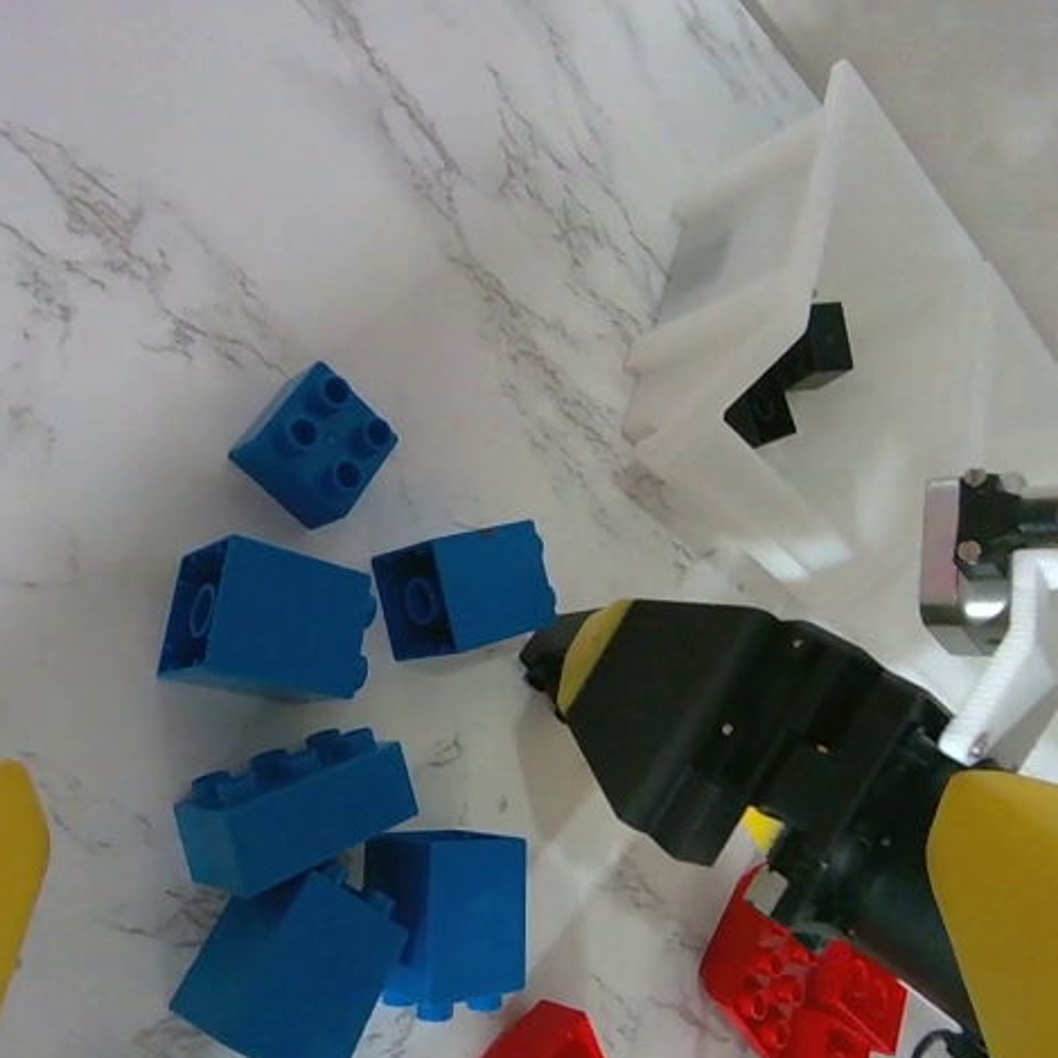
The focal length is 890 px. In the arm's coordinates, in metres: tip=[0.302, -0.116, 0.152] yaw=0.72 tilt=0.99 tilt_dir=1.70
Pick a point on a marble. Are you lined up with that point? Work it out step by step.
Marble: pixel (62, 231)
Going straight down, the gripper lands at: (86, 781)
Gap right in the image ~ -0.022 m
Gap up in the image ~ 0.132 m
Image right, in the arm's axes = (cos(yaw), sin(yaw)) = (cos(0.72), sin(0.72)) = (0.752, 0.659)
Image up, in the arm's axes = (-sin(yaw), cos(yaw)) = (-0.659, 0.752)
Move = gap right * image right + gap up * image up = -0.022 * (0.752, 0.659) + 0.132 * (-0.659, 0.752) = (-0.104, 0.085) m
New position = tip + move = (0.302, -0.116) + (-0.104, 0.085) = (0.198, -0.031) m
Length of the move = sqrt((-0.104)**2 + 0.085**2) = 0.134 m
Lined up (within 0.02 m)? 0.134 >= 0.02, so no
